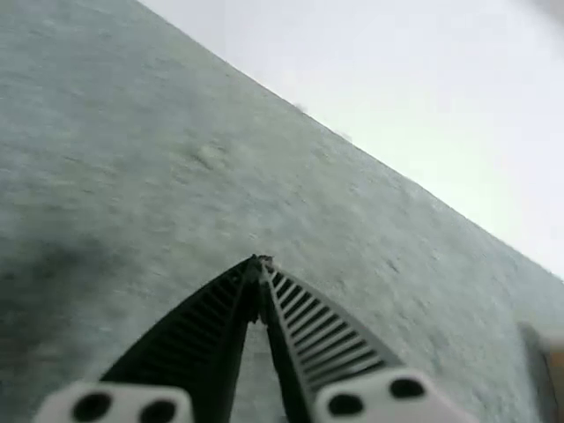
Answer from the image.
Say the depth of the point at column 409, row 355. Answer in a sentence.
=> In this image, the depth of the point at column 409, row 355 is roughly 11.0 in.
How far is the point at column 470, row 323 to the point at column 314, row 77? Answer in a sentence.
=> The estimated distance from the point at column 314, row 77 to the point at column 470, row 323 is 11.4 in.
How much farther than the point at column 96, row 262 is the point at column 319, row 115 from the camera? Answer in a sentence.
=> In this image, the point at column 319, row 115 is behind the point at column 96, row 262 by roughly 9.7 in.
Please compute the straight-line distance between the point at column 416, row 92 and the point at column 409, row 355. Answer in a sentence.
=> The point at column 416, row 92 and the point at column 409, row 355 are 10.7 in apart.
